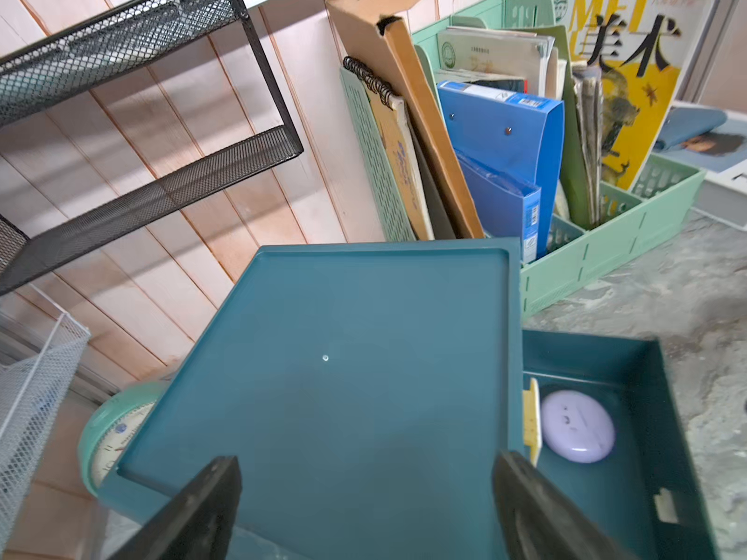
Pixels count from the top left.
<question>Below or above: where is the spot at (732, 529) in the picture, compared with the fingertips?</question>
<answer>Below.</answer>
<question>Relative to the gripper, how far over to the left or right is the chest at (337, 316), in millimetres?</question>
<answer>17 millimetres left.</answer>
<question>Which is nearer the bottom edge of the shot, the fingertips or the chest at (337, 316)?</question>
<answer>The fingertips.</answer>
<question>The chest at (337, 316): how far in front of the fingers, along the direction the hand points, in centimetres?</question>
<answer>10.1 centimetres.</answer>
